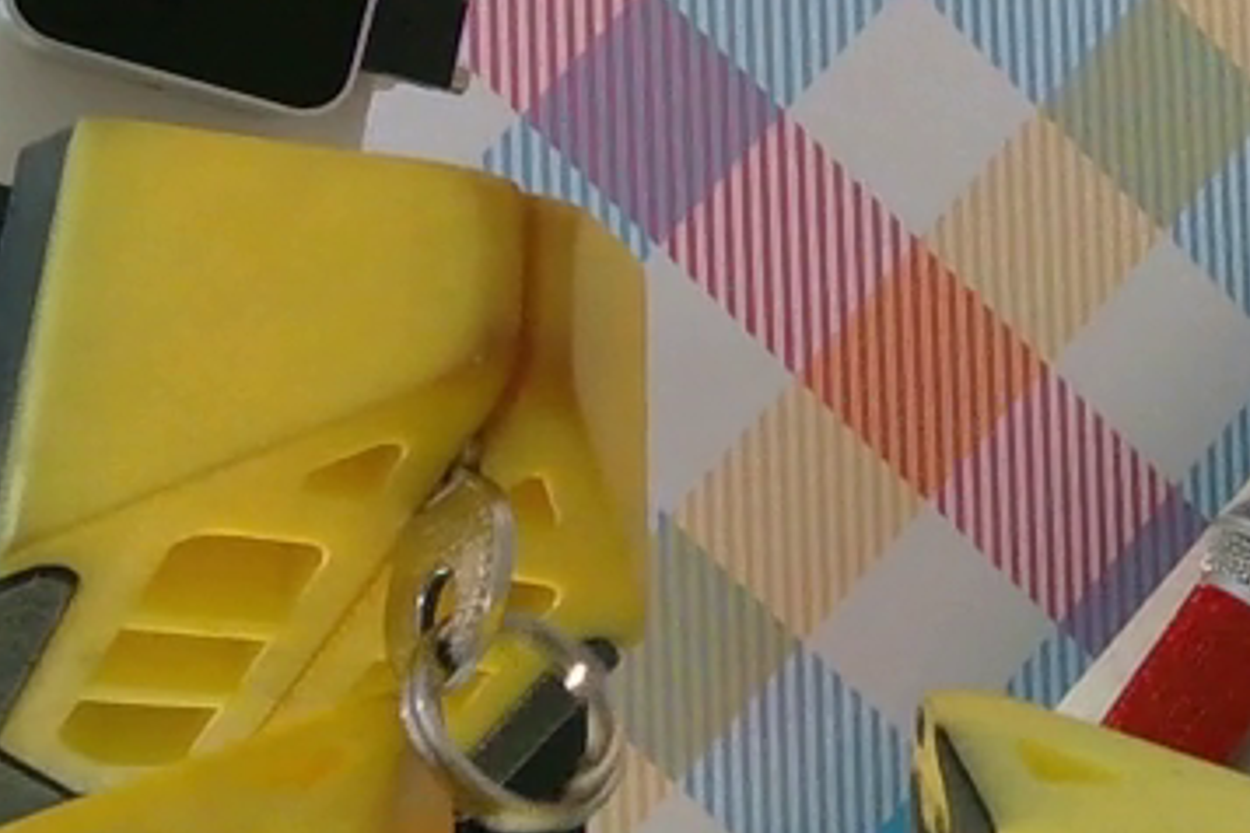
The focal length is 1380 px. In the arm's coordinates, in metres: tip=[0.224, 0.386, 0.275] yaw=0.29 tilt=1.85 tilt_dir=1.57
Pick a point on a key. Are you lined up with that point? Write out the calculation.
Key: pixel (470, 554)
Going straight down, the gripper lands at: (678, 758)
Offset right in the picture ≈ 0.000 m
Offset up in the picture ≈ 0.003 m
Picture right, in the arm's axes = (cos(yaw), sin(yaw)) = (cos(0.29), sin(0.29)) = (0.958, 0.286)
Picture up, in the arm's axes = (-sin(yaw), cos(yaw)) = (-0.286, 0.958)
Move = offset right × picture right + offset up × picture up = 0.000 × (0.958, 0.286) + 0.003 × (-0.286, 0.958) = (-0.001, 0.003) m
New position = tip + move = (0.224, 0.386) + (-0.001, 0.003) = (0.223, 0.389) m
Distance to move = √((-0.001)² + 0.003²) = 0.003 m
Lined up (within 0.02 m)? 0.003 < 0.02, so yes
